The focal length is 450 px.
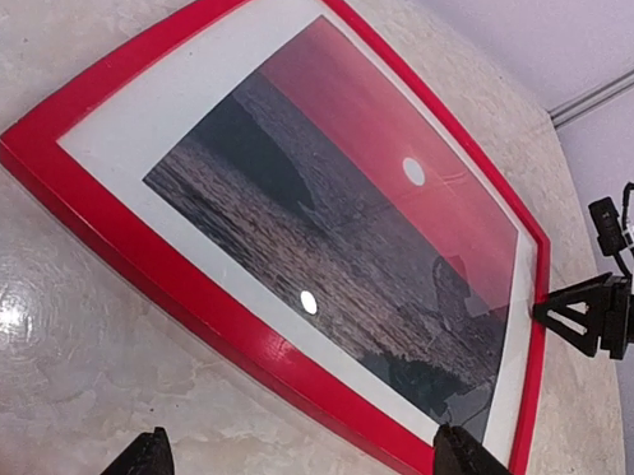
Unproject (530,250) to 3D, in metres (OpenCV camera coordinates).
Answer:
(0.246, 0.015, 0.482)

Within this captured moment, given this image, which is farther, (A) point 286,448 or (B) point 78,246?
(A) point 286,448

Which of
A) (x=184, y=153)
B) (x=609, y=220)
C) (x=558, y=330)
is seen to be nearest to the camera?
(x=184, y=153)

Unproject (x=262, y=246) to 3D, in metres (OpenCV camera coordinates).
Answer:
(-0.031, 0.005, 0.258)

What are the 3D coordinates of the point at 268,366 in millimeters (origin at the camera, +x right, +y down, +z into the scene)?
(-25, 67, 228)

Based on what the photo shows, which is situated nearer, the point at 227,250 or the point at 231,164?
the point at 227,250

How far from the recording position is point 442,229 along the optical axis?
0.376 m

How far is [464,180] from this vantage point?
43.5 centimetres

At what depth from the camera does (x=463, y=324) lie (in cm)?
35.1

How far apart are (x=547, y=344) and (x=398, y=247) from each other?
0.853 feet

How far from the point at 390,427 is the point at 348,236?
0.424 feet

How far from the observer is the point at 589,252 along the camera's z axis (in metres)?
0.662

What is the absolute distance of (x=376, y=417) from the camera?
26.2 centimetres

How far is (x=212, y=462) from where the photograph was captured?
199 mm

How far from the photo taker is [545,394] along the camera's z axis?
1.372 feet

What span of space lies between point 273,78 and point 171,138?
4.20 inches

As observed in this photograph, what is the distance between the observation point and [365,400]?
0.261 metres

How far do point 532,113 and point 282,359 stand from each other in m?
0.677

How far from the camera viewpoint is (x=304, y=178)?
0.978 feet

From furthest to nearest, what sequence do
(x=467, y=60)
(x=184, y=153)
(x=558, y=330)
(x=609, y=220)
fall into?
(x=467, y=60), (x=558, y=330), (x=609, y=220), (x=184, y=153)

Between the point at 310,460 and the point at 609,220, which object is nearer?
the point at 310,460

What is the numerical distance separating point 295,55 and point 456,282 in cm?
22.7

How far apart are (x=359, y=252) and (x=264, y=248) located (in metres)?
0.075
